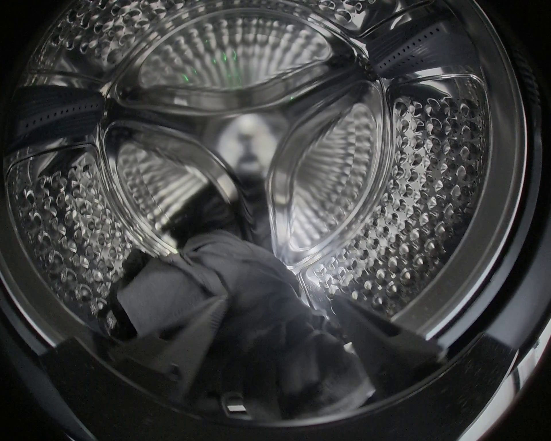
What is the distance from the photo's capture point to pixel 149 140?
0.159m

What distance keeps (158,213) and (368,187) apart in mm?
395

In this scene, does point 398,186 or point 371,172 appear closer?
point 398,186

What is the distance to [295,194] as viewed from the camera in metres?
0.217

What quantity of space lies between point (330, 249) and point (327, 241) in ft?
0.058

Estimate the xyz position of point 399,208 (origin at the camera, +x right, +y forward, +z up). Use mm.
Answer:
(197, 193, 18)

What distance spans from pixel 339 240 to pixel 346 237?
0.015m

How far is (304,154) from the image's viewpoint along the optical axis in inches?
7.55

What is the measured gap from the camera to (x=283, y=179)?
20.1 cm

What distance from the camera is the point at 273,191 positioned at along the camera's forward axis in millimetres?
207

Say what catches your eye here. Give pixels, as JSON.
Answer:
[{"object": "drum", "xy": [436, 190]}, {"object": "bunched clothes", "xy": [247, 287]}]

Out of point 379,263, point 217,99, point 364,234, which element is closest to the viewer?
point 217,99

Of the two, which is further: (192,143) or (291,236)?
(291,236)

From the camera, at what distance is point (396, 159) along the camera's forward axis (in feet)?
0.643

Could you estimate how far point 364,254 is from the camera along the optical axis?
224 mm

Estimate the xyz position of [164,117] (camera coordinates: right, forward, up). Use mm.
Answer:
(-145, 143, 135)

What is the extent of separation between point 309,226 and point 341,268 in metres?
0.100

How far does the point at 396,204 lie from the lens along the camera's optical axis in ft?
0.654
